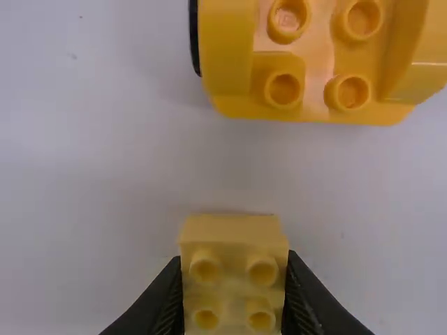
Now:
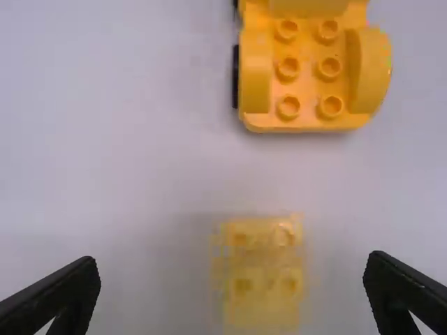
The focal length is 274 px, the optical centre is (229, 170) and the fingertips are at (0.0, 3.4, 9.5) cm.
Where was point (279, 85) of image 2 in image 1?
[269, 44]
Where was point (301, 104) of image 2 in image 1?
[302, 84]
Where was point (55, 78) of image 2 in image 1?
out of view
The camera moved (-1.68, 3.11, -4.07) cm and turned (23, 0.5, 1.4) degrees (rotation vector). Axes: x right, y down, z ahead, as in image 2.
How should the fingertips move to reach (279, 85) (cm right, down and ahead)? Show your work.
In image 1: (269, 44)
Lens distortion: small
With the camera's turn undone = (269, 44) rotated by (-23, -0.5, -1.4) degrees = (261, 161)
Shift in y = 161 - 85 = 76 px
Pixels from centre = 161 - 170 = -9 px
Depth = (focal length * move down - pixels from centre * move ahead) / shift = (274 * 3.11 - (-9) * (-4.07)) / 76 = (852.14 - 36.63) / 76 = 815.51 / 76 = 10.7 cm
Right of the camera = (x - centre x) * depth / focal length = (279 - 229) * 10.7 / 274 = 2.0 cm
Down from the camera = (y - centre y) * depth / focal length = (85 - 170) * 10.7 / 274 = -3.3 cm
Offset = (right, down, depth) - fingertips = (2.0, -3.3, 10.7) - (0.0, 3.4, 9.5) = (2.0, -6.7, 1.2) cm
Between the fingers? no
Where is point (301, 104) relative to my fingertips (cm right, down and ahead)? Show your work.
In image 1: (302, 84)
Lens distortion: small
With the camera's turn undone = (302, 84) rotated by (-23, -0.5, -1.4) degrees = (296, 195)
Shift in y = 195 - 104 = 91 px
Pixels from centre = 195 - 170 = 25 px
Depth = (focal length * move down - pixels from centre * move ahead) / shift = (274 * 3.11 - 25 * (-4.07)) / 91 = (852.14 - (-101.75)) / 91 = 953.89 / 91 = 10.5 cm
Right of the camera = (x - centre x) * depth / focal length = (301 - 229) * 10.5 / 274 = 2.8 cm
Down from the camera = (y - centre y) * depth / focal length = (104 - 170) * 10.5 / 274 = -2.5 cm
Offset = (right, down, depth) - fingertips = (2.8, -2.5, 10.5) - (0.0, 3.4, 9.5) = (2.8, -5.9, 1.0) cm
Between the fingers? no
